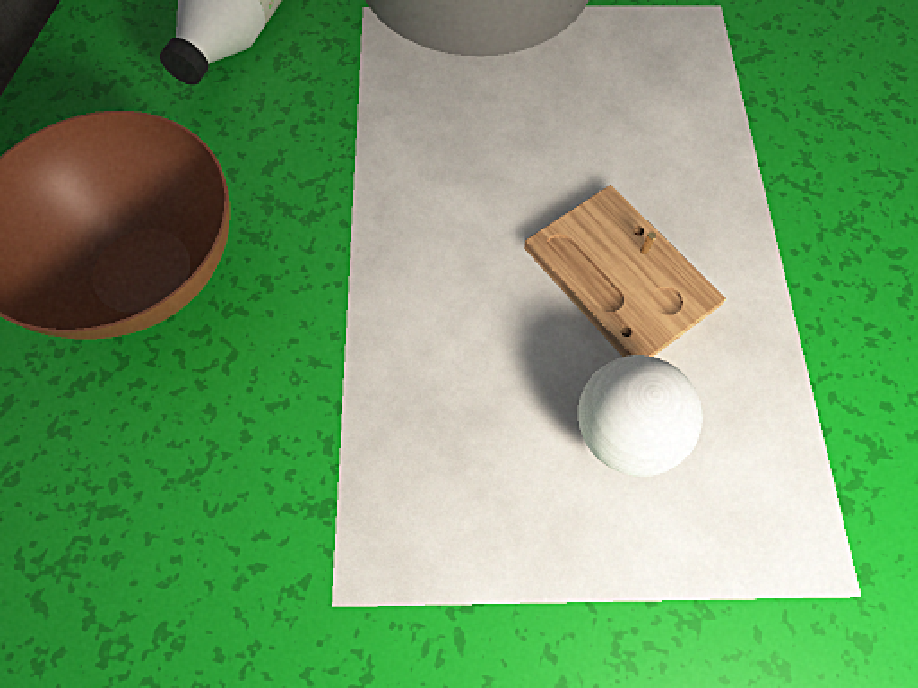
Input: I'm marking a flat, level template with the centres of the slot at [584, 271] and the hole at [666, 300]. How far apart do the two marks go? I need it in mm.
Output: 55
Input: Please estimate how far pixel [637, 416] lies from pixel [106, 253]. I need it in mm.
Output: 351
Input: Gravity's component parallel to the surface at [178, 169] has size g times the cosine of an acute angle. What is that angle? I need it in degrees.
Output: 32
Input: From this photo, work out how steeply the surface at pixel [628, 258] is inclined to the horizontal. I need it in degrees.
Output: 0
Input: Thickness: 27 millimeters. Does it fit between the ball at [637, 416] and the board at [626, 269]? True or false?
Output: False
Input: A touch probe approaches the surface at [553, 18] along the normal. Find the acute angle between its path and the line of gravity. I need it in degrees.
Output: 82
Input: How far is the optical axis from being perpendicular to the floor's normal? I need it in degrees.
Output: 66
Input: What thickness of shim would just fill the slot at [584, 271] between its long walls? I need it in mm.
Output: 19
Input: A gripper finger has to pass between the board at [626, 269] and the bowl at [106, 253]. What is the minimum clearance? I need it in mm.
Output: 185
